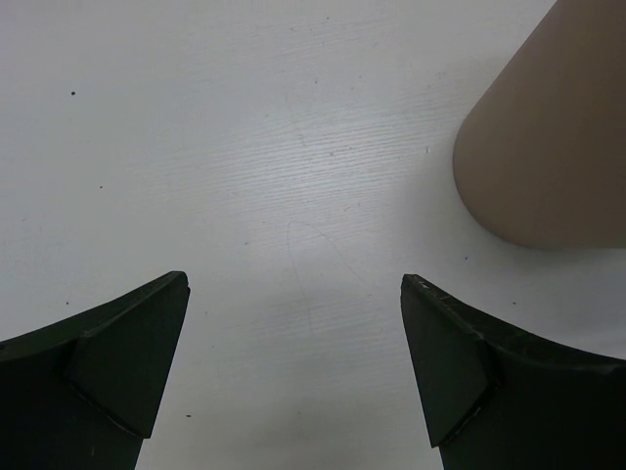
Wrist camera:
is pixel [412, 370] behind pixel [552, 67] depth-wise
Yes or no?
yes

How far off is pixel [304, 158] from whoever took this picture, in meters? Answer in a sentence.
Seen from the camera, pixel [304, 158] lies at a depth of 0.365 m.

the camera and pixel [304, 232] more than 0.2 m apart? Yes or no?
yes

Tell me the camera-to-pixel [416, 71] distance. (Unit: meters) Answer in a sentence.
Pixel [416, 71] has a depth from the camera of 0.369 m.

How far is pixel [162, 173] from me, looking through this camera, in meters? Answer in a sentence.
Seen from the camera, pixel [162, 173] lies at a depth of 0.368 m.

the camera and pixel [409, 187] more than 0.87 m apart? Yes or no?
no

